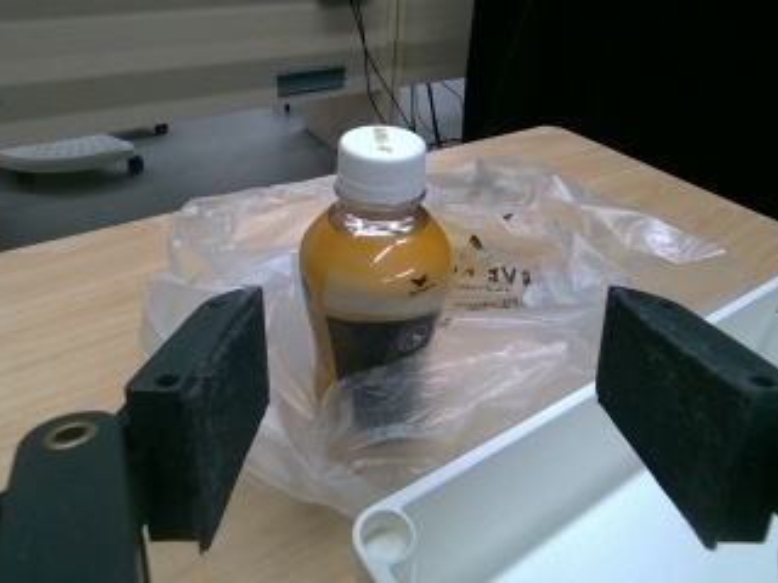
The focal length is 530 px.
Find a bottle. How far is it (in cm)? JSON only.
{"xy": [375, 253], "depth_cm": 18.0}
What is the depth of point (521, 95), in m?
1.479
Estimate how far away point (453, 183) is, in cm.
35.1
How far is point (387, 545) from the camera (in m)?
0.160
